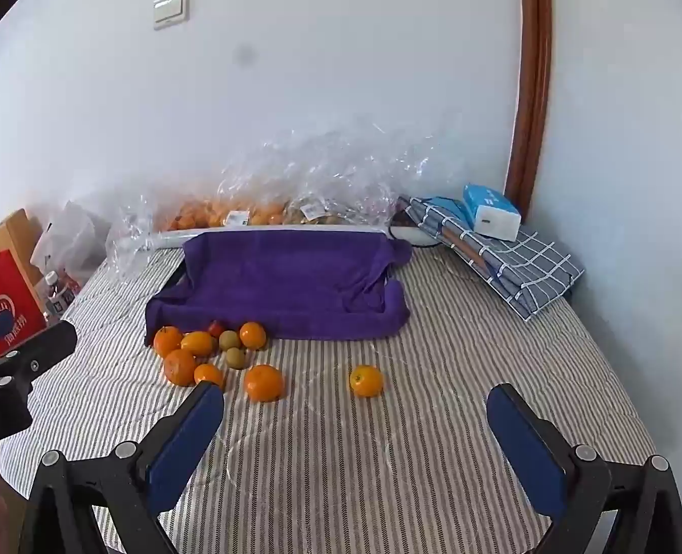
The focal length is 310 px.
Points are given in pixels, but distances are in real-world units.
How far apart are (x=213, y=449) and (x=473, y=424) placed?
0.863 feet

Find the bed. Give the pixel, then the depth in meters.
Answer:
(399,482), 0.230 meters

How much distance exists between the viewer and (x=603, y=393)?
27.5 centimetres

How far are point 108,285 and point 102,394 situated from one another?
10.57 inches

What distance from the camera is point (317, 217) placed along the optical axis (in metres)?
0.58

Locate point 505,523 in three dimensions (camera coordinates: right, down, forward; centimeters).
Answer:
(14.4, 21.7, 18.1)

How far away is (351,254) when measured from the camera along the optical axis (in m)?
0.51

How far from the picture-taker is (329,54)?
521mm

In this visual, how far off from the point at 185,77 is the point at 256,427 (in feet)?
2.25

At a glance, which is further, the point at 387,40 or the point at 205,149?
the point at 205,149

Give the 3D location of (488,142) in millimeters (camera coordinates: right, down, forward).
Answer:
(343, -324, 631)

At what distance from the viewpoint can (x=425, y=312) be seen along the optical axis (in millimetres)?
411

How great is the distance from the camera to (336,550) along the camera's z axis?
0.18m

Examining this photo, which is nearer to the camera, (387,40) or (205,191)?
(387,40)

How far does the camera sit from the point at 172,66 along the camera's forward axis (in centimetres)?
49.6

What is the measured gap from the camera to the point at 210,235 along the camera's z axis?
52.8cm

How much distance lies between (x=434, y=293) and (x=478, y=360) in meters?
0.13

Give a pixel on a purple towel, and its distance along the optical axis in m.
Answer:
[288,285], 0.449 m

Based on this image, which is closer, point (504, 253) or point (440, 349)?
point (440, 349)
